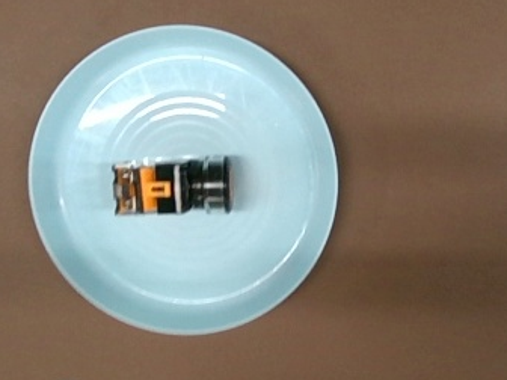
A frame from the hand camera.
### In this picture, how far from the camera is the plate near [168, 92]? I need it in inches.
about 14.1 inches

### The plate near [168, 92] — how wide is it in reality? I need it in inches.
about 7.4 inches

